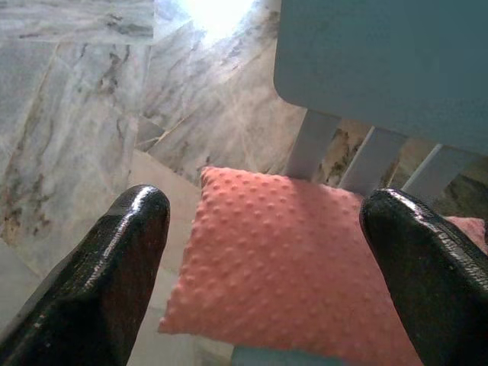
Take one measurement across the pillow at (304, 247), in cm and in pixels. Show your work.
Real span ≈ 21.9 cm
Edge pixels: (289, 348), (314, 184)
Span in the image = sqrt((314 - 289)^2 + (348 - 184)^2) = 166 px
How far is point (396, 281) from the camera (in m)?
0.083
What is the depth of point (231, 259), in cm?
38.5
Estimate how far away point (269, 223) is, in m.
0.402
